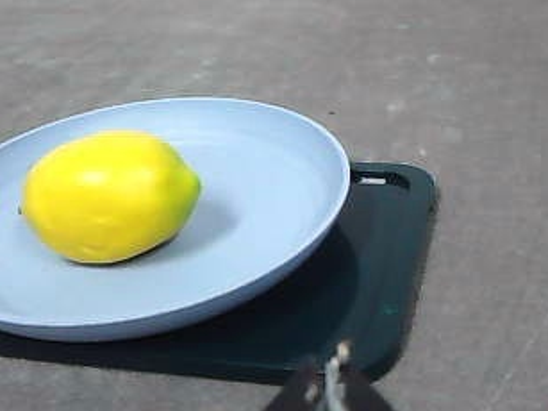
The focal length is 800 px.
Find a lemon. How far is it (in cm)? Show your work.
Pixel: (109, 195)
Opposite edges: (29, 224), (191, 169)
Size in pixels = sqrt((191 - 29)^2 + (224 - 169)^2) = 171 px
Physical size: about 7.3 cm
Distance from the camera = focal length * physical size / size in pixels = 800 * 7.3 / 171 = 34.2 cm
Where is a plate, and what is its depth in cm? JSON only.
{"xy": [259, 202], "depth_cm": 39.7}
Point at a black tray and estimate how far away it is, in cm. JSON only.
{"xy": [375, 283], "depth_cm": 34.7}
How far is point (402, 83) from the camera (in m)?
0.534
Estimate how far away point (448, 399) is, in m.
0.293
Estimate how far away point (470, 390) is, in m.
0.296
